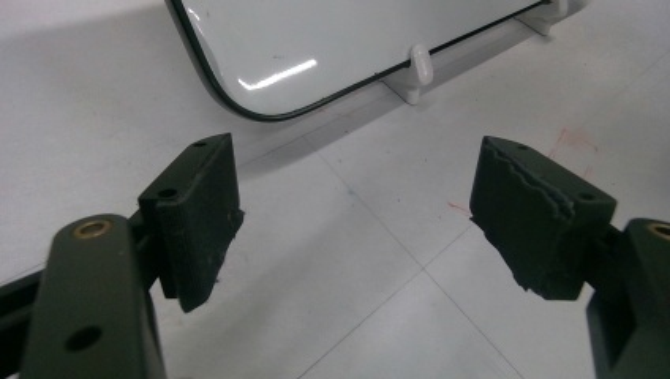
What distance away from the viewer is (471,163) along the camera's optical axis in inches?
7.73

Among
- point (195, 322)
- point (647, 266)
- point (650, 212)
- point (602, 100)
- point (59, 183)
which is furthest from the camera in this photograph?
point (602, 100)

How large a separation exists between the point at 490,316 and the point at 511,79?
17.7cm

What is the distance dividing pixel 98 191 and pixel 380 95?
15.9 cm

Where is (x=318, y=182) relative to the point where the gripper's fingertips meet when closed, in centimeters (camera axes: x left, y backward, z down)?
(1.3, -6.5, 0.1)

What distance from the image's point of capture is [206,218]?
8.4 centimetres

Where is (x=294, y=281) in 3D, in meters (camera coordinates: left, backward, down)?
(0.017, -0.144, 0.039)

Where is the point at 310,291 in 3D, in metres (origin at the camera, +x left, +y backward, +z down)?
(0.010, -0.143, 0.042)

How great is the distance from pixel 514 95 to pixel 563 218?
19.4 centimetres

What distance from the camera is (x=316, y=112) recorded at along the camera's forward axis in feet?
0.649

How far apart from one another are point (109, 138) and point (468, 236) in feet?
0.601

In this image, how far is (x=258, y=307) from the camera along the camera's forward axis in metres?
0.136

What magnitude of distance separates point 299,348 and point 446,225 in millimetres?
91

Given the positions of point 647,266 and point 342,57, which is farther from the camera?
point 342,57

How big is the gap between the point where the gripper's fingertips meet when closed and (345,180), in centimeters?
6.8

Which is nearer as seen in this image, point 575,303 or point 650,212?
point 575,303

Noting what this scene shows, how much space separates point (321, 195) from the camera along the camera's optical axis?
0.553ft

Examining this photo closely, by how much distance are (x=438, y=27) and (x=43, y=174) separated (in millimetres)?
216

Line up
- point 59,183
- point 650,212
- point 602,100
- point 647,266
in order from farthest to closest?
point 602,100 → point 650,212 → point 59,183 → point 647,266

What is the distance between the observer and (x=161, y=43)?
0.208m

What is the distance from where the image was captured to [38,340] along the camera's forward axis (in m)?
0.050

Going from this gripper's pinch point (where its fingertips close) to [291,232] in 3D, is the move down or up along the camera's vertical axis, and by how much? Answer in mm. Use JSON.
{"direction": "down", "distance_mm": 24}

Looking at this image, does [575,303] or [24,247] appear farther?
[575,303]

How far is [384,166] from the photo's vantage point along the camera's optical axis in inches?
7.27

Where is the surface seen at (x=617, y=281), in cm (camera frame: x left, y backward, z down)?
(-5.6, -6.8, 1.8)

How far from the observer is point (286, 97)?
0.508 ft

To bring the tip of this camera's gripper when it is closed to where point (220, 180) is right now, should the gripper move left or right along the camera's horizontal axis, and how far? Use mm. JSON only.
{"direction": "left", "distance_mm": 36}
